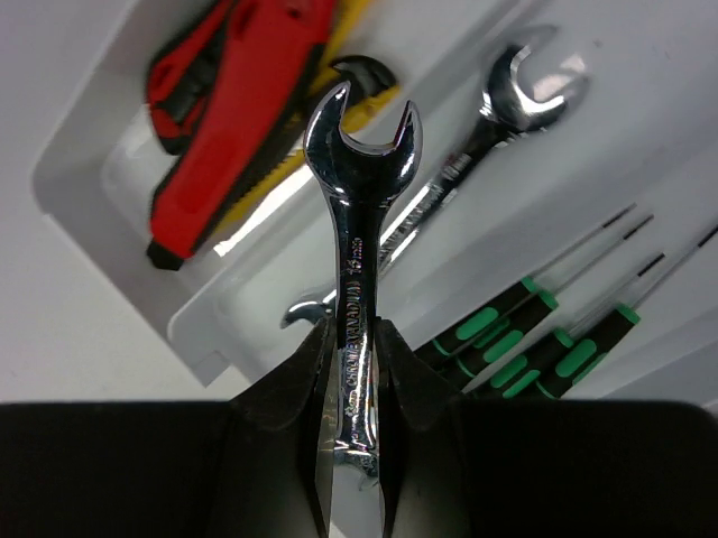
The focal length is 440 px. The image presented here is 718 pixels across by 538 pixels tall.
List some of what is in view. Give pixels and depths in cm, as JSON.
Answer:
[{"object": "silver wrench", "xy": [357, 223], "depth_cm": 12.4}, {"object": "white tray", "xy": [112, 223], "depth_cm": 23.6}]

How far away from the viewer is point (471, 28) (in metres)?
0.172

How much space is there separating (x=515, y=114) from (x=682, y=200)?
0.073 m

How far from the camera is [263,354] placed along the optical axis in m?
0.247

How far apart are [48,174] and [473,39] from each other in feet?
0.670

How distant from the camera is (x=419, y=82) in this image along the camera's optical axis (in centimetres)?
18.3

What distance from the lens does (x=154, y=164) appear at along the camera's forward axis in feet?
0.763

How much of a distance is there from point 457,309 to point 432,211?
0.048 m

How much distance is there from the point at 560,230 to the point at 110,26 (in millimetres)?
236

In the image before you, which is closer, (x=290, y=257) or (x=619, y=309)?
(x=619, y=309)

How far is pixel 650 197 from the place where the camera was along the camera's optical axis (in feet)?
0.567

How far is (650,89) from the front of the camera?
16.2 centimetres

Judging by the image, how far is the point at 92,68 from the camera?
0.591ft

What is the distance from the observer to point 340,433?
127mm

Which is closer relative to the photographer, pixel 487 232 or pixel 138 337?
pixel 487 232

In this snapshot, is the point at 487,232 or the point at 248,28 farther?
the point at 487,232

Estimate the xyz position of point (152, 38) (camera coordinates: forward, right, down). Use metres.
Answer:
(0.189, -0.088, -0.099)

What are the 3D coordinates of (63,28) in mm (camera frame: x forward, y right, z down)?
(227, -151, -124)
